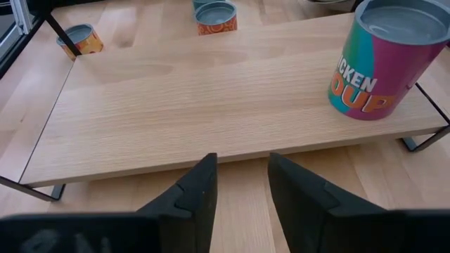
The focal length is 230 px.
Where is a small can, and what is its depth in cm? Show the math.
Position in the image: (216, 18)
Edge pixels: (196, 20), (236, 14)
Size in pixels = √((236 − 196)² + (20 − 14)²) = 40 px
Physical size ≈ 5.9 cm
Depth = focal length × physical size ÷ size in pixels = 230 × 5.9 ÷ 40 = 33.9 cm
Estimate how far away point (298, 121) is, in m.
0.226
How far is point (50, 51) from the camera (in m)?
0.438
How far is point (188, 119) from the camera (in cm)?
24.1
